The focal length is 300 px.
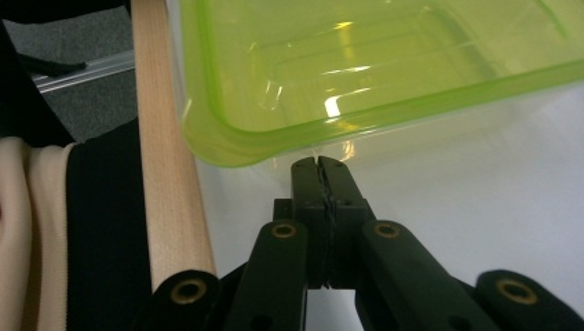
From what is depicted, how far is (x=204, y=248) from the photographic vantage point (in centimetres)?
14.3

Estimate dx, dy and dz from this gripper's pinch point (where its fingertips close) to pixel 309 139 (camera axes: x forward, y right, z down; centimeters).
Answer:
(3.2, 0.0, -1.9)

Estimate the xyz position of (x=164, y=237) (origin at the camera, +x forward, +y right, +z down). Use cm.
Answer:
(14.6, -6.2, 3.6)

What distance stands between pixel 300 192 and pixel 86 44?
1.333m

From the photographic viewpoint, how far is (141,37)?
212mm

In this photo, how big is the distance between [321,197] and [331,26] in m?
0.169

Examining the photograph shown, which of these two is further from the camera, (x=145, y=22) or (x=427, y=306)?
(x=145, y=22)

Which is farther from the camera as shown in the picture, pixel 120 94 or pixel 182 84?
pixel 120 94

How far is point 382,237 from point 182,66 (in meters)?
0.169

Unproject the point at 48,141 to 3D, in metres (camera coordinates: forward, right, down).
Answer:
(0.331, -0.271, -0.027)

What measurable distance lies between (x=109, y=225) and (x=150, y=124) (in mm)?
95

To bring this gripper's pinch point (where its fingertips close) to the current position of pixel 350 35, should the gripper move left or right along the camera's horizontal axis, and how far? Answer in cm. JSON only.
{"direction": "right", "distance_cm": 3.3}

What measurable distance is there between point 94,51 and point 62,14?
13.9 centimetres

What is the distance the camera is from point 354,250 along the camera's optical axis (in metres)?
0.077

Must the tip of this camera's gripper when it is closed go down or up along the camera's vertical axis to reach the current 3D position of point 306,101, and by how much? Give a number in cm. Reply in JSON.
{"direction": "up", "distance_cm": 4.7}

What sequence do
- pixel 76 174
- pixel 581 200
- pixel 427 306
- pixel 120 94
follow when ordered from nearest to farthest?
pixel 427 306
pixel 581 200
pixel 76 174
pixel 120 94

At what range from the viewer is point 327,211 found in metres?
0.080

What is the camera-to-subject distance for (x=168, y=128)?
175mm

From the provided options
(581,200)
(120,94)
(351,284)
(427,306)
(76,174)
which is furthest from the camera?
(120,94)

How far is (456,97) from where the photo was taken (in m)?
0.155

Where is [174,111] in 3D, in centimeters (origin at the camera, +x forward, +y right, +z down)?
(18.0, -7.1, -3.3)

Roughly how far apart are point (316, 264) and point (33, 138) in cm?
37.1

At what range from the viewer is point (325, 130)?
0.147 m

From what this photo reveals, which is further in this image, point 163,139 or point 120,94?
point 120,94

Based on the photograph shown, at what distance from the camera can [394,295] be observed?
0.054 m

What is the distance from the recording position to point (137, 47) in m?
0.208

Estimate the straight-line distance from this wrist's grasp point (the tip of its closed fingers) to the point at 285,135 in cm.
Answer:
4.6
